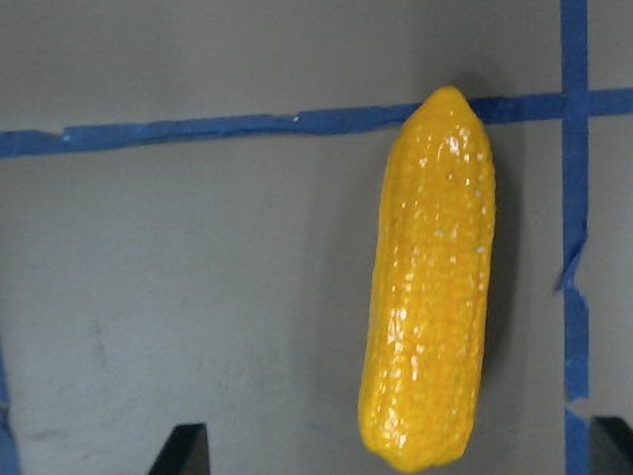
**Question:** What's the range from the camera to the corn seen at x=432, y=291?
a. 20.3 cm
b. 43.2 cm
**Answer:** a

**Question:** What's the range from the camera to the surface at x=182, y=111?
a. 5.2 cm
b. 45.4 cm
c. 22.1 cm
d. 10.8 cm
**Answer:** c

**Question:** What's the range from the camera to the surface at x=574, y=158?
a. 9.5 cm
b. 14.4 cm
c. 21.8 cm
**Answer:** c

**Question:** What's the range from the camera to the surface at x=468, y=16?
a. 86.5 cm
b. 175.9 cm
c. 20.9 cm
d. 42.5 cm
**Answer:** c

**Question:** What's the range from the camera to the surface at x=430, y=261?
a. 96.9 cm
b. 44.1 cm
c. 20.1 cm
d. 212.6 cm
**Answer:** c

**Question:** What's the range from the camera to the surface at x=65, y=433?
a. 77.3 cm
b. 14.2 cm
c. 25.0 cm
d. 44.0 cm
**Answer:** c

